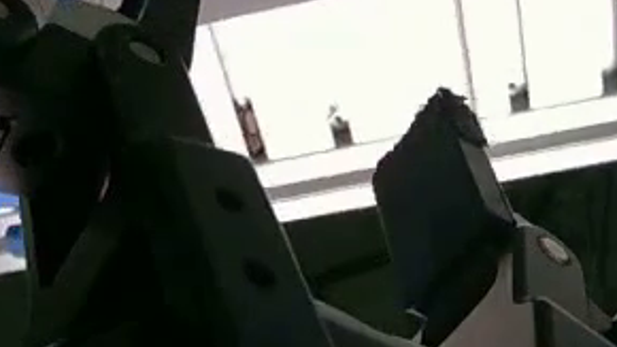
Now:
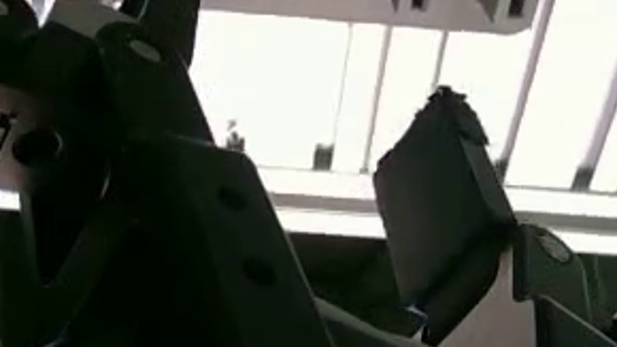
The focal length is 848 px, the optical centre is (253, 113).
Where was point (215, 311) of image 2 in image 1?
on the gripper
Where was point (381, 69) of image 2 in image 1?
[460, 15]
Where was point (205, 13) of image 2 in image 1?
[268, 12]
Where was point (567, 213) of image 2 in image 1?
out of view
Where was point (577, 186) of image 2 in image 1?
out of view
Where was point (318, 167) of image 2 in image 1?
hidden
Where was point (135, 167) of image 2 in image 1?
on the gripper
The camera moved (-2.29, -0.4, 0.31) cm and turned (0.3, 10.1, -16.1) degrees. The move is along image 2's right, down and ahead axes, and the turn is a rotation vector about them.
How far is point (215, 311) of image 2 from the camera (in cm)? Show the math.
Match in image 1: it moves with the camera, so can't triangulate
Estimated depth ≈ 7.3 cm
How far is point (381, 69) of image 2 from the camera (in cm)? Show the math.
Match in image 1: (460, 15)
Lens distortion: small
With the camera's turn undone = (460, 15) rotated by (-0.3, -10.1, 16.1) degrees = (326, 61)
Disparity in x = 326 - 381 = -55 px
Pixels from centre = 326 - 253 = 73 px
Depth = (focal length * move right - pixels from centre * move ahead) / disparity = (848 * (-2.29) - 73 * 0.31) / (-55) = (-1941.92 - 22.63) / (-55) = -1964.55 / (-55) = 35.7 cm
